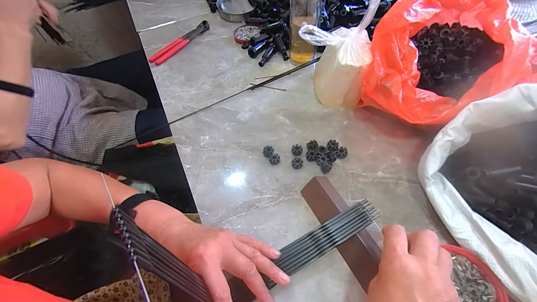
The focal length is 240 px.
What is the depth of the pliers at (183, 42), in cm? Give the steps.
Edge pixels: (151, 63), (208, 21)
Physical span parallel to the image plane ~ 18.9 cm
Span in the image = sqrt((208 - 151)**2 + (63 - 21)**2) = 71 px
Depth = focal length * physical span / span in the image = 240 * 18.9 / 71 = 63.9 cm
